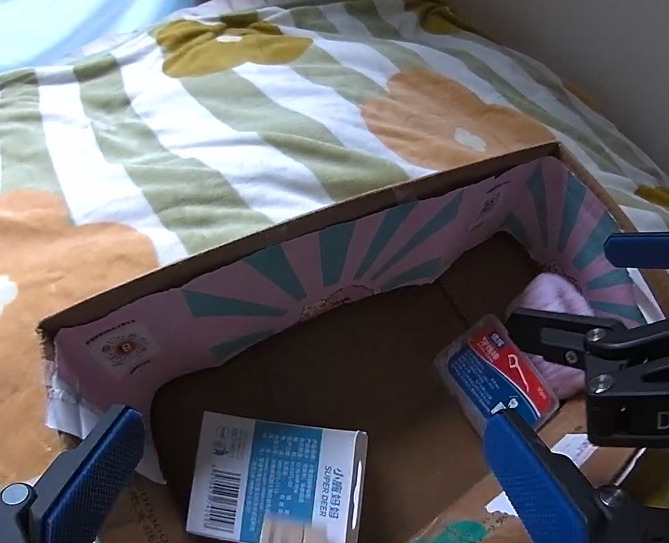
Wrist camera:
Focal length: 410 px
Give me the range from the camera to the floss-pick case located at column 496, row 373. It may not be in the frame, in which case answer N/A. Looks like 0.225 m.
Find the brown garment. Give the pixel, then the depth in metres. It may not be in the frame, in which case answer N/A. N/A
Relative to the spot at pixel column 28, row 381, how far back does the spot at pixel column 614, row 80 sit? By about 0.414 m.
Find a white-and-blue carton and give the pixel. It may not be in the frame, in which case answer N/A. column 276, row 484
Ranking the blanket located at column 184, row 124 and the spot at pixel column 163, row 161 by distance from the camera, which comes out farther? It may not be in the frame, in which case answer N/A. It would be the blanket located at column 184, row 124.
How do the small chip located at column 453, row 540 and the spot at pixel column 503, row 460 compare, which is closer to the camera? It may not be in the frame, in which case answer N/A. N/A
